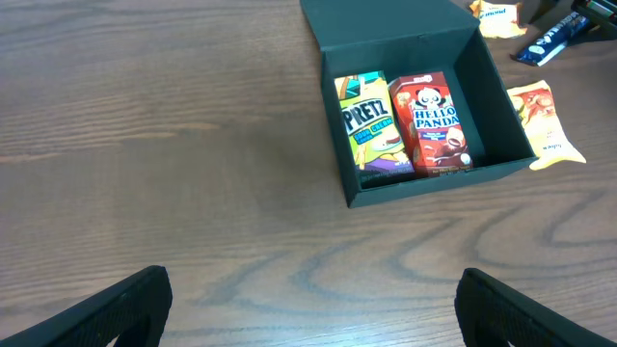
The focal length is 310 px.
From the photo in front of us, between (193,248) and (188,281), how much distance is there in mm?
39

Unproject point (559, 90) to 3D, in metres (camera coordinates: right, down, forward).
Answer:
(0.354, -0.120, 0.442)

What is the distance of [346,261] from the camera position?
376 mm

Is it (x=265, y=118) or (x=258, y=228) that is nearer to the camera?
(x=258, y=228)

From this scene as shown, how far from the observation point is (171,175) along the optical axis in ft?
1.347

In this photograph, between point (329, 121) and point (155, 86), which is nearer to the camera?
point (329, 121)

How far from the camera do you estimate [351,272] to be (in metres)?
0.372

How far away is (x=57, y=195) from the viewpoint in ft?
1.326

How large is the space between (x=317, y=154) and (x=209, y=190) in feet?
0.485

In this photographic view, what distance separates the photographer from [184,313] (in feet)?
1.182

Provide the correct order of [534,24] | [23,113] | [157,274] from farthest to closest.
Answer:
[534,24] → [23,113] → [157,274]

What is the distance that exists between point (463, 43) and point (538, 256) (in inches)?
11.13

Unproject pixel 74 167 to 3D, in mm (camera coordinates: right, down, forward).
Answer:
(-318, -9, 416)

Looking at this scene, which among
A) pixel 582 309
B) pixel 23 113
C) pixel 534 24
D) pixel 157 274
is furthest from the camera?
pixel 534 24

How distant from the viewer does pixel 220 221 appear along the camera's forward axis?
39.2 centimetres

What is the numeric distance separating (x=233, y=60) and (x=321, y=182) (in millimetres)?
228

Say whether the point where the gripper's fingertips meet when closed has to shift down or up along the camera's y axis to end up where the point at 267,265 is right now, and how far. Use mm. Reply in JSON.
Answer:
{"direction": "down", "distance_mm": 76}

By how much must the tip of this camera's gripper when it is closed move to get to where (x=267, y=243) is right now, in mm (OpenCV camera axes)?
(-53, 51, 288)

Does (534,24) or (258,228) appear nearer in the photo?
(258,228)

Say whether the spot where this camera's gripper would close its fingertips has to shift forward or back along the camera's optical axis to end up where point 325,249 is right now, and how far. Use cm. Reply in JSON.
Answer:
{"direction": "forward", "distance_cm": 28.5}

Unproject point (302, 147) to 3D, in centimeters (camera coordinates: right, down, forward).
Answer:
(-1.2, -3.5, 42.0)

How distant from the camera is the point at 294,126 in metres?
0.430

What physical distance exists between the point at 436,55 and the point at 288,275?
1.131 feet

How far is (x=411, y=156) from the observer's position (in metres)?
0.383

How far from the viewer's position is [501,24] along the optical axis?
0.448 m

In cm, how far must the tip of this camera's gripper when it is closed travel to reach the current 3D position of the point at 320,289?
29.0

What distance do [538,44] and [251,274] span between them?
49.9 centimetres
